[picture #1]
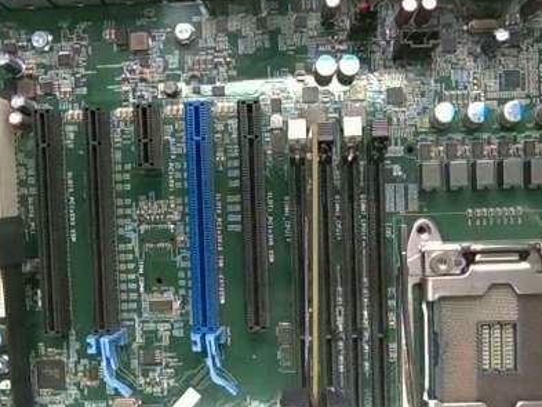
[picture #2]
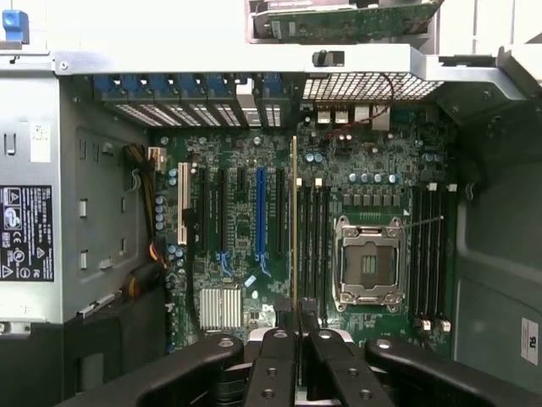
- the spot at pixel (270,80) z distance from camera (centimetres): 23.6
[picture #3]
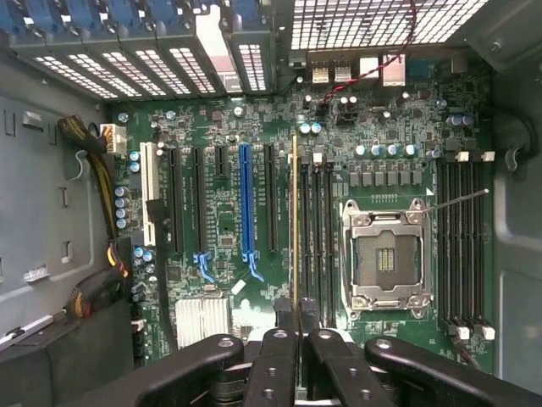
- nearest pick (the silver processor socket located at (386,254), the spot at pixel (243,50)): spot at pixel (243,50)
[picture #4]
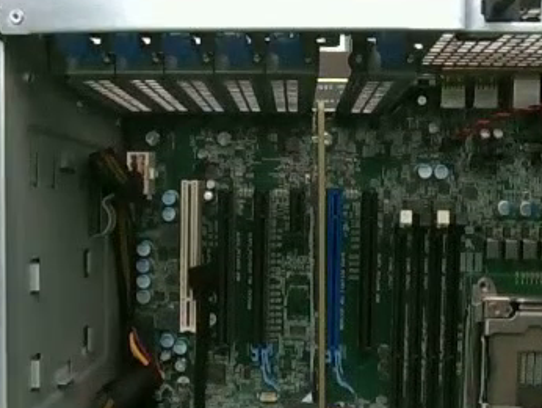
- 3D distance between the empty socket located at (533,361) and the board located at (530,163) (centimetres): 11.3
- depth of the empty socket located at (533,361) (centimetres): 34.8
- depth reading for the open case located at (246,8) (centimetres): 20.9
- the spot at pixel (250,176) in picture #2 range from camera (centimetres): 35.8
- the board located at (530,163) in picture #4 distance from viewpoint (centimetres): 35.3
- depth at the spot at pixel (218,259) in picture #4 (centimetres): 35.7
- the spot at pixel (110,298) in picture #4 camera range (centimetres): 34.4
